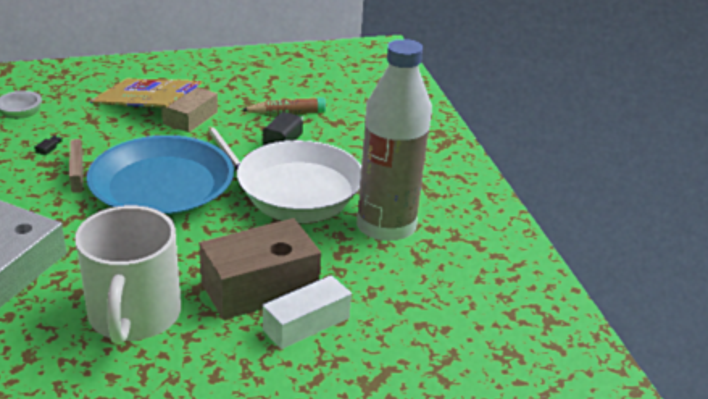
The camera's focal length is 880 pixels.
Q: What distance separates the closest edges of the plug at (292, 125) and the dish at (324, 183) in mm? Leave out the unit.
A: 20
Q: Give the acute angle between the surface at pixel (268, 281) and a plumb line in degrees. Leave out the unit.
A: 0
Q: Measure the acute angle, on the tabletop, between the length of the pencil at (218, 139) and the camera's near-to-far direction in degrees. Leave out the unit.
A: 30
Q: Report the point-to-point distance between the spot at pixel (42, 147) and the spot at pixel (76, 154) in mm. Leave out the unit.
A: 56
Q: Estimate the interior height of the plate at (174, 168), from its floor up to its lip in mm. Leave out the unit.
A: 14
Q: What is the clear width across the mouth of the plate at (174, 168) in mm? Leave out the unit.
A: 140
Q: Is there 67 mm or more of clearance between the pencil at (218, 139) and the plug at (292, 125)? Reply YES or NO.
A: NO.
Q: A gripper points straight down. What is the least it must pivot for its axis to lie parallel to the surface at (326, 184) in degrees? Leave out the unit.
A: 90
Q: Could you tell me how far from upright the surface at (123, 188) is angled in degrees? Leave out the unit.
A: 90
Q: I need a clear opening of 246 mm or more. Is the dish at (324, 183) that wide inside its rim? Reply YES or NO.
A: NO.
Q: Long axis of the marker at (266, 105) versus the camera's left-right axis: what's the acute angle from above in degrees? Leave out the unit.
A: 12
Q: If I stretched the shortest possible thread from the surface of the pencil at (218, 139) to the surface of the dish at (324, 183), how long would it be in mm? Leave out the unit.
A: 15
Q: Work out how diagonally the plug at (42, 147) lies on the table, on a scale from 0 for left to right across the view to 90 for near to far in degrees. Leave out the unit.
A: 68
